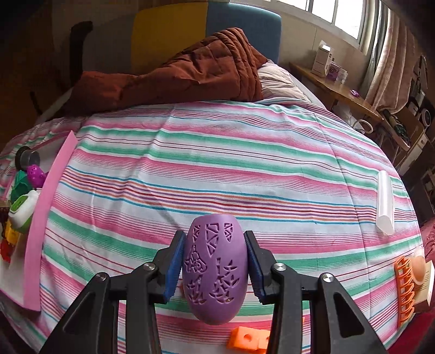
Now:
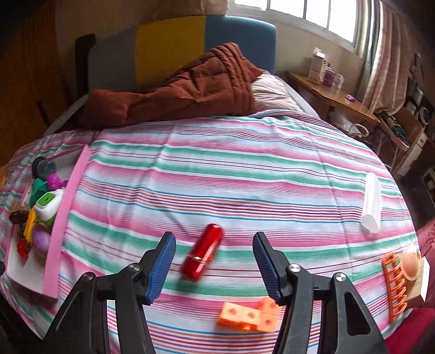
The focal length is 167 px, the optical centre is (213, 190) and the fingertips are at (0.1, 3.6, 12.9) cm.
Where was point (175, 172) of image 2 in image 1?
[172, 161]
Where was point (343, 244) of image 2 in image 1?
[361, 247]
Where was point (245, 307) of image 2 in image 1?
[261, 331]
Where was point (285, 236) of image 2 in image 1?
[305, 241]
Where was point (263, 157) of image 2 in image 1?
[274, 146]
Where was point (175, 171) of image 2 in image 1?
[172, 160]
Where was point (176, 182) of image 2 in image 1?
[173, 173]
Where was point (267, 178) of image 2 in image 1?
[280, 171]
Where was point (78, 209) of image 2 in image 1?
[59, 206]
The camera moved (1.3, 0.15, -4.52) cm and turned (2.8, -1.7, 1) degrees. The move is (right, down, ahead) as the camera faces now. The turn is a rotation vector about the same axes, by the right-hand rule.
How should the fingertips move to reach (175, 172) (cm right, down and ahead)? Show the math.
In image 1: (172, 161)
Lens distortion: small
Without the rotation = (172, 161) rotated by (-2.8, 1.7, -1) degrees = (177, 170)
Shift in x = 177 - 175 = 2 px, too small to triangulate
Depth by eye ≈ 26.5 cm
Right of the camera ≈ -6.2 cm
Down from the camera ≈ -2.8 cm
From the fingertips = (right, down, depth) - fingertips = (-6.2, -2.8, 26.5) - (0.1, 3.6, 12.9) = (-6.3, -6.4, 13.6) cm
Is that point where the fingertips would close? no
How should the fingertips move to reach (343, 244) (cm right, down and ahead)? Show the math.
In image 1: (361, 247)
Lens distortion: too large to triangulate
Depth by eye ≈ 18.8 cm
Right of the camera ≈ 19.8 cm
Down from the camera ≈ 8.2 cm
From the fingertips = (right, down, depth) - fingertips = (19.8, 8.2, 18.8) - (0.1, 3.6, 12.9) = (19.7, 4.6, 5.9) cm
Is that point where the fingertips would close? no
